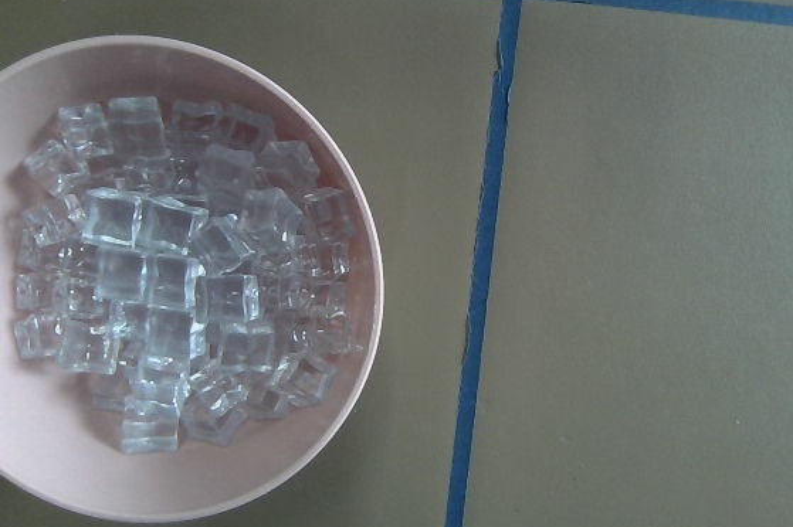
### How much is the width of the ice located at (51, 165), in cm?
2.3 centimetres.

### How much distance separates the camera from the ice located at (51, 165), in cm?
30.6 centimetres.

